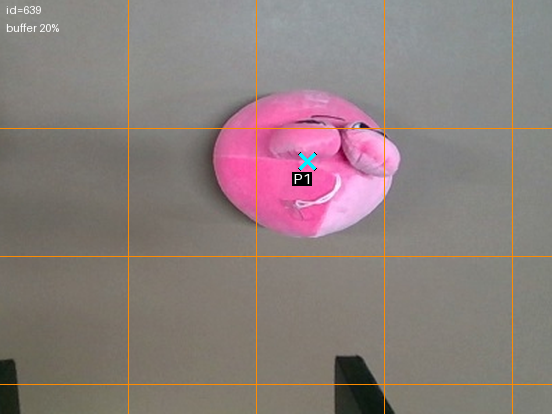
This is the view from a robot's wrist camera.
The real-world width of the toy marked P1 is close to 16.4 cm.
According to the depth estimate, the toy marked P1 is 47.7 cm from the camera.
